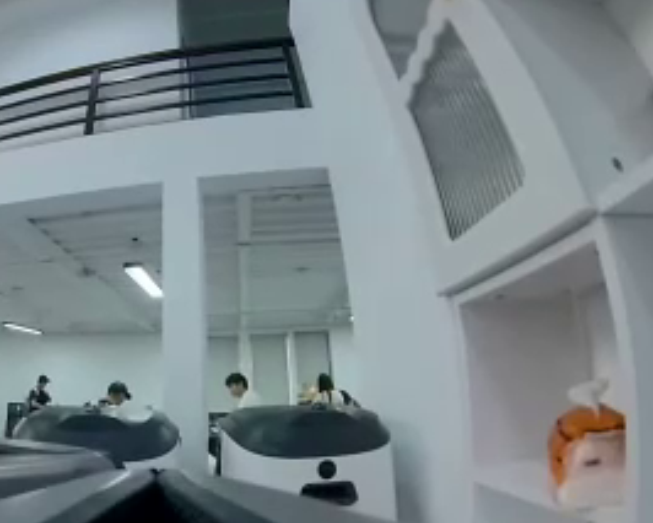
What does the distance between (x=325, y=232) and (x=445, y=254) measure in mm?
2633

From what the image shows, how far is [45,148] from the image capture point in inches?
76.21

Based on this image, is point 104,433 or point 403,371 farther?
point 403,371

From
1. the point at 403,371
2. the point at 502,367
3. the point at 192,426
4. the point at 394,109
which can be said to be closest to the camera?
the point at 502,367

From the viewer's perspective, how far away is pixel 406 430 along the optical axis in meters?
1.247

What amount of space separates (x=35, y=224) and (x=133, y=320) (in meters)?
2.346

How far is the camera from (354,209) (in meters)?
1.745

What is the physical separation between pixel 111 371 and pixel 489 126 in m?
5.247

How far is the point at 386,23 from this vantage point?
0.639m

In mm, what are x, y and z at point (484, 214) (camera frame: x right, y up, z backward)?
(194, 56, -479)

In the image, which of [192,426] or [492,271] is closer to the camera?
[492,271]

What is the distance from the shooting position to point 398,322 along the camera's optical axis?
52.39 inches

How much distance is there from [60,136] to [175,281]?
1.631 meters

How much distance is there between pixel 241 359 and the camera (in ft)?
14.711

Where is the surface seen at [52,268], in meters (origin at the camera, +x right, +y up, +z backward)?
(-2.614, -0.050, -2.927)

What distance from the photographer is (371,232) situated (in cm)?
154.7

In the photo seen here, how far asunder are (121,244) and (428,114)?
2918 mm

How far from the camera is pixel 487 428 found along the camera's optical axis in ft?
1.680

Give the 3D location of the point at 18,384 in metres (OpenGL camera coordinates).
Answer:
(-4.355, -1.875, -3.952)

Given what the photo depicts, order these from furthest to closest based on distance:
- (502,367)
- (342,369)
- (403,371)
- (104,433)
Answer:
1. (342,369)
2. (403,371)
3. (104,433)
4. (502,367)

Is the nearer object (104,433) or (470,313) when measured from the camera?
(470,313)

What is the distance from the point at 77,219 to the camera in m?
2.387

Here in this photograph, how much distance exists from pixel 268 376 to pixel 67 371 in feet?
9.527
